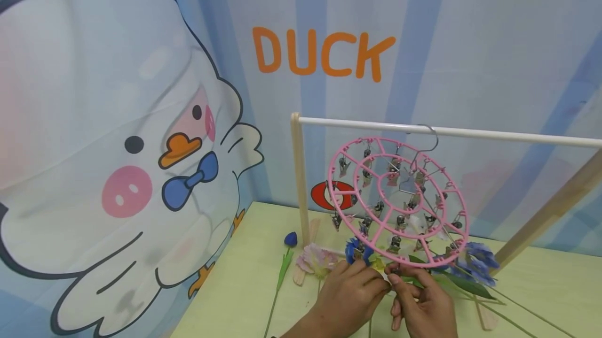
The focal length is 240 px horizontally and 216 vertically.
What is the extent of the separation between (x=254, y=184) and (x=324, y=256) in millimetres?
339

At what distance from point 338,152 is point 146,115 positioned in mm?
322

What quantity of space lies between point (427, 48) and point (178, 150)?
47.8cm

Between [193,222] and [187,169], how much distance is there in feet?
0.446

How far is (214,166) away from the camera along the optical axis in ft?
1.761

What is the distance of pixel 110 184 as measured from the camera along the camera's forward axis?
0.325m

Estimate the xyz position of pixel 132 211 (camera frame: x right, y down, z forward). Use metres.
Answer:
(-0.254, 0.071, 0.363)

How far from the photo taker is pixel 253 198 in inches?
32.56

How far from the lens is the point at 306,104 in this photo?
0.552 metres

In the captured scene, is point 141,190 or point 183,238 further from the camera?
point 183,238

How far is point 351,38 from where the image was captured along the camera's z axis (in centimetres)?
44.1

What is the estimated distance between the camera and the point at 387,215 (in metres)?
0.419

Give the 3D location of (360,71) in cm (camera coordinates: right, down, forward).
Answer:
(11.5, -21.2, 47.6)

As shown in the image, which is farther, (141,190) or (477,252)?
(477,252)

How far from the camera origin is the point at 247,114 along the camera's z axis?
616 mm

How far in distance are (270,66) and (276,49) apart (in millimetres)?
41

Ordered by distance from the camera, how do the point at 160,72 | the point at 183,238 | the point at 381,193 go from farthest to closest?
the point at 183,238
the point at 381,193
the point at 160,72

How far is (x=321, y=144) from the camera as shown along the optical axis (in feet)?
2.018

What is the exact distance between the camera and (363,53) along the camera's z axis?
1.478 feet

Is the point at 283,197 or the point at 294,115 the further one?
the point at 283,197

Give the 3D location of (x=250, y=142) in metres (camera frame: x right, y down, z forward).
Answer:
(-0.142, -0.082, 0.675)

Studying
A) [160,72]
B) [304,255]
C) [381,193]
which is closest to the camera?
[160,72]

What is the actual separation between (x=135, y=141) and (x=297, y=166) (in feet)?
0.862
